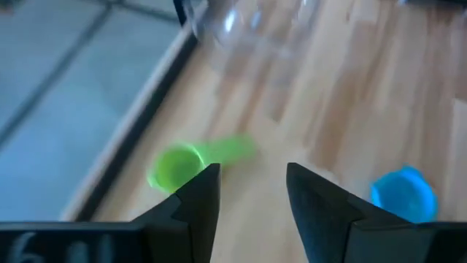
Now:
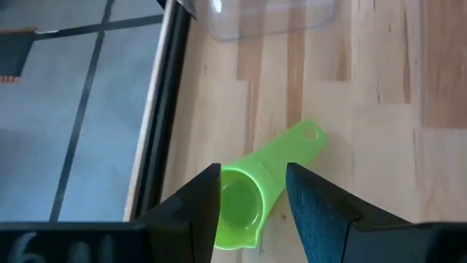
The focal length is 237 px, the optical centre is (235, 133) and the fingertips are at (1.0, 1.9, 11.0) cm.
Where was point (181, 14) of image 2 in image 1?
[192, 39]
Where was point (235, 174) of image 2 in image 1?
[190, 151]
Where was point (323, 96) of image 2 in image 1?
[261, 126]
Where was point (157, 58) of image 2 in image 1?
[164, 61]
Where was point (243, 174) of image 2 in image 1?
[194, 153]
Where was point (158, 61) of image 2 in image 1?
[164, 64]
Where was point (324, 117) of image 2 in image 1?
[257, 138]
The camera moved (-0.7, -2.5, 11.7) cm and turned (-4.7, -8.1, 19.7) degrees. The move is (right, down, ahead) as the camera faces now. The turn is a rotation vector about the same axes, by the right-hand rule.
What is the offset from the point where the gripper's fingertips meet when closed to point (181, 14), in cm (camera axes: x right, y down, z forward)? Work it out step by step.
In image 1: (192, 39)
Lens distortion: small
Without the rotation = (192, 39) rotated by (4.7, 8.1, -19.7) degrees = (192, 34)
Shift in y = 34 - 14 = 20 px
Pixels from centre = 34 - 133 = -99 px
Depth = (focal length * move down - pixels from centre * move ahead) / shift = (237 * (-2.5) - (-99) * 11.7) / 20 = (-592.5 - (-1158.3)) / 20 = 565.8 / 20 = 28.3 cm
Right of the camera = (x - centre x) * depth / focal length = (181 - 235) * 28.3 / 237 = -6.4 cm
Down from the camera = (y - centre y) * depth / focal length = (14 - 133) * 28.3 / 237 = -14.2 cm
Offset = (right, down, depth) - fingertips = (-6.4, -14.2, 28.3) - (1.0, 1.9, 11.0) = (-7.4, -16.1, 17.3) cm
Would the fingertips close on that exact spot? no
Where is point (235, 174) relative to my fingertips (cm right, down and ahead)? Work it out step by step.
In image 1: (190, 151)
Lens distortion: small
Without the rotation = (190, 151) rotated by (4.7, 8.1, -19.7) degrees = (229, 140)
Shift in y = 140 - 174 = -34 px
Pixels from centre = 140 - 133 = 7 px
Depth = (focal length * move down - pixels from centre * move ahead) / shift = (237 * (-2.5) - 7 * 11.7) / (-34) = (-592.5 - 81.9) / (-34) = -674.4 / (-34) = 19.8 cm
Right of the camera = (x - centre x) * depth / focal length = (235 - 235) * 19.8 / 237 = 0.0 cm
Down from the camera = (y - centre y) * depth / focal length = (174 - 133) * 19.8 / 237 = 3.4 cm
Offset = (right, down, depth) - fingertips = (0.0, 3.4, 19.8) - (1.0, 1.9, 11.0) = (-1.0, 1.5, 8.8) cm
Would the fingertips close on that exact spot? no
